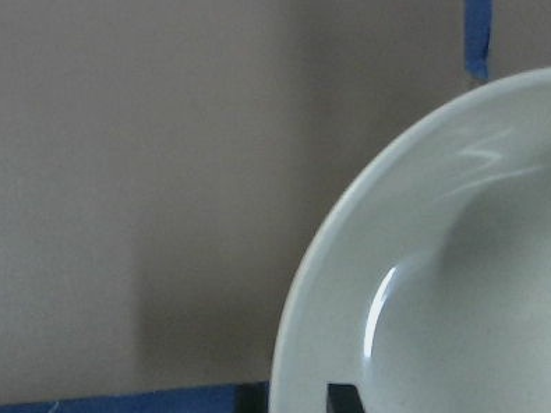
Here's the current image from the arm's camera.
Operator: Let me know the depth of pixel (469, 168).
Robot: Roughly 188 millimetres.
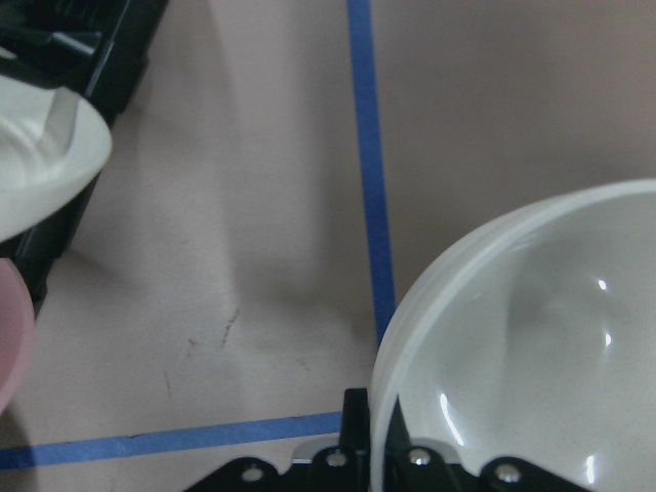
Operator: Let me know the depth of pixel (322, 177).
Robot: Roughly 206 millimetres.
